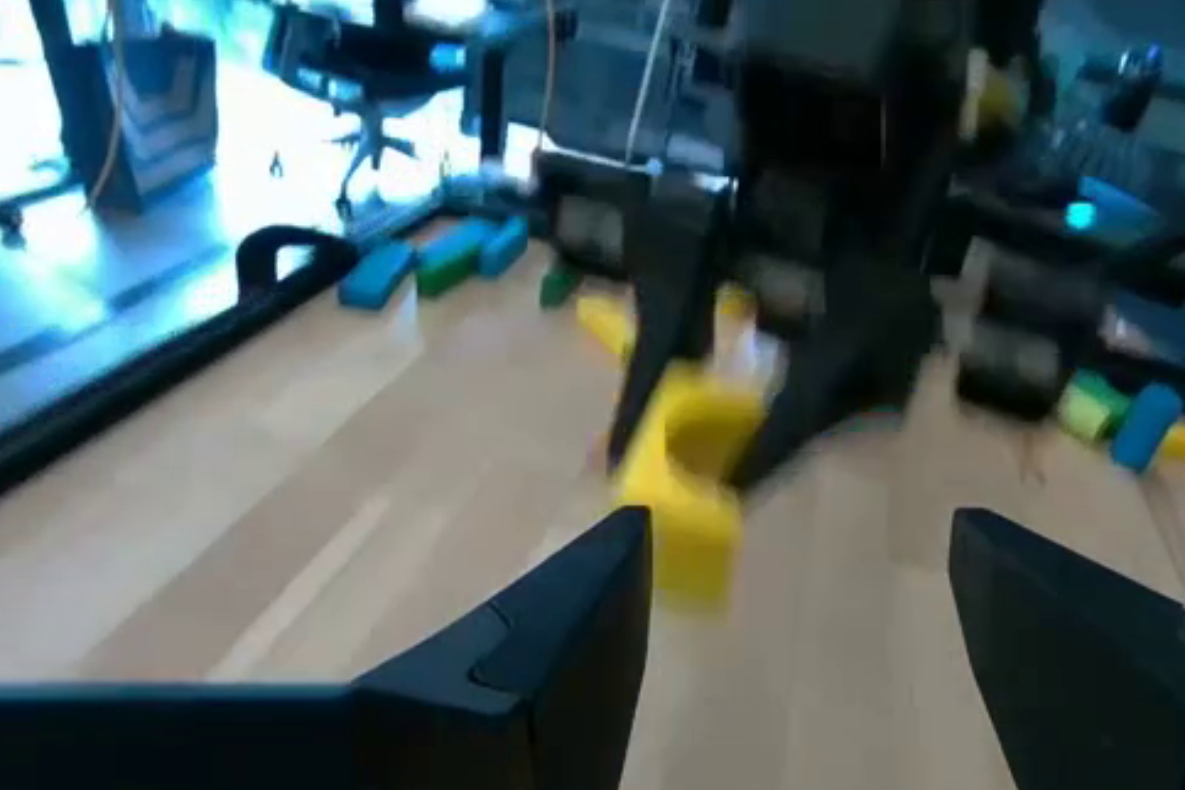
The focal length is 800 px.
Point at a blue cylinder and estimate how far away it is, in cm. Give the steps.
Position in the image: (1159, 406)
Endpoints: (1121, 465), (1169, 388)
Size in pixels = √((1169 − 1121)² + (465 − 388)²) = 91 px
Physical size ≈ 6.5 cm
Distance = focal length × physical size / size in pixels = 800 × 6.5 / 91 = 57.1 cm
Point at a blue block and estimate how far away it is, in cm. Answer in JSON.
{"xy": [374, 278], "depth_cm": 57.5}
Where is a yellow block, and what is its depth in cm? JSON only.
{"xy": [700, 418], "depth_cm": 20.5}
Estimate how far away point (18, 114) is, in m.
2.71
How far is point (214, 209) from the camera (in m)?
2.48
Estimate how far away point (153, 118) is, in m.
2.32
